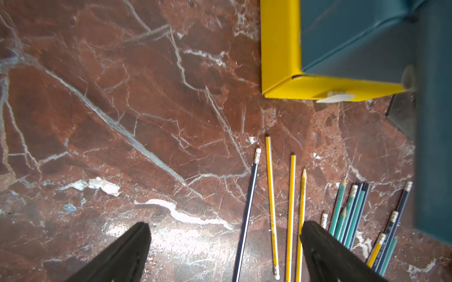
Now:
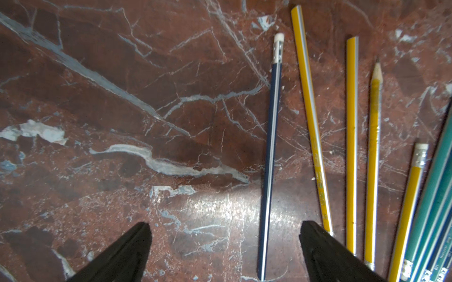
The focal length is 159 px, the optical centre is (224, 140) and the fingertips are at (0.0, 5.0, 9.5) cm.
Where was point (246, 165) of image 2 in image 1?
[232, 219]
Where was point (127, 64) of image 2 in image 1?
[173, 151]
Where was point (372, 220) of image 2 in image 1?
[300, 259]
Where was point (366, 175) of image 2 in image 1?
[298, 230]
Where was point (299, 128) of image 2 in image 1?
[264, 199]
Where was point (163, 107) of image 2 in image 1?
[189, 179]
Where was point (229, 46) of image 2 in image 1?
[232, 149]
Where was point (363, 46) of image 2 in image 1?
[298, 158]
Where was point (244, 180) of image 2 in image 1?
[230, 229]
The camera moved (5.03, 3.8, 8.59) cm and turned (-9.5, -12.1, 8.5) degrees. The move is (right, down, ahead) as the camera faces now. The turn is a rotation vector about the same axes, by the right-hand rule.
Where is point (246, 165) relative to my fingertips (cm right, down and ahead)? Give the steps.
Match in image 1: (232, 219)
Lens distortion: small
Corrected for the turn = (232, 219) rotated by (9.5, 12.1, -8.5) degrees = (274, 186)
Parallax in x = 274 - 246 = 28 px
Pixels from centre = 274 - 224 = 50 px
Depth = (focal length * move right - pixels from centre * move ahead) / parallax = (159 * 5.03 - 50 * 8.59) / 28 = (799.77 - 429.5) / 28 = 370.27 / 28 = 13.2 cm
Right of the camera = (x - centre x) * depth / focal length = (246 - 224) * 13.2 / 159 = 1.8 cm
Down from the camera = (y - centre y) * depth / focal length = (165 - 140) * 13.2 / 159 = 2.1 cm
Offset = (right, down, depth) - fingertips = (1.8, 2.1, 13.2) - (0.0, 5.0, 9.5) = (1.8, -2.9, 3.7) cm
Between the fingers? no
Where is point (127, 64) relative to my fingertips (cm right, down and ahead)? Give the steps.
Match in image 1: (173, 151)
Lens distortion: small
Corrected for the turn = (173, 151) rotated by (9.5, 12.1, -8.5) degrees = (208, 129)
Parallax in x = 208 - 127 = 81 px
Pixels from centre = 208 - 224 = -16 px
Depth = (focal length * move right - pixels from centre * move ahead) / parallax = (159 * 5.03 - (-16) * 8.59) / 81 = (799.77 - (-137.44)) / 81 = 937.21 / 81 = 11.6 cm
Right of the camera: about -7.1 cm
Down from the camera: about -5.2 cm
Offset = (right, down, depth) - fingertips = (-7.1, -5.2, 11.6) - (0.0, 5.0, 9.5) = (-7.1, -10.2, 2.1) cm
Between the fingers? no
